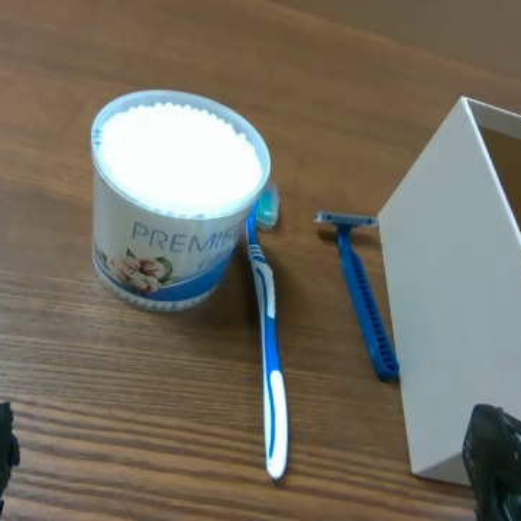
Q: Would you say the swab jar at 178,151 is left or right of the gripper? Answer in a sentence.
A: The lateral correction needed for the swab jar at 178,151 is to the left.
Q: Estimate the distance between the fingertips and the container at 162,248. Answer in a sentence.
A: The distance separating the container at 162,248 from the fingertips is 4.8 in.
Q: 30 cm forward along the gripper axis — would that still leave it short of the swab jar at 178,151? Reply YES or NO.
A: NO
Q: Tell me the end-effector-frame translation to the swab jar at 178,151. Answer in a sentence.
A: The hand-frame displacement from the fingertips to the swab jar at 178,151 is 1.1 in left, 1.0 in up and 5.5 in forward.
